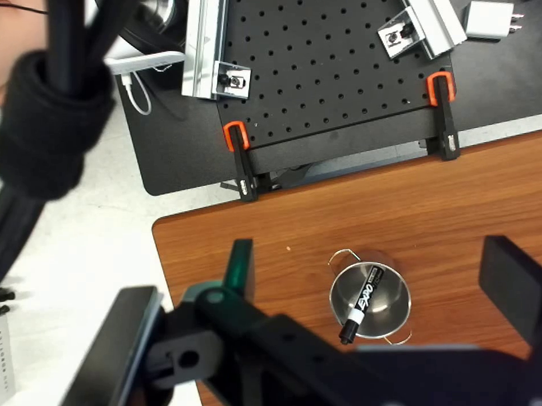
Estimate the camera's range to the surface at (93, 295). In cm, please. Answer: 164 cm
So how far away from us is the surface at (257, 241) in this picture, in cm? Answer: 59 cm
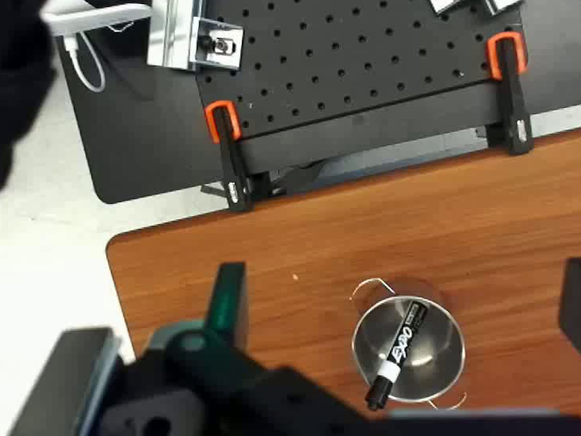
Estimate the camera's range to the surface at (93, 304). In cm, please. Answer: 156 cm
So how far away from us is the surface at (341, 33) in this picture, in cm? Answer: 55 cm
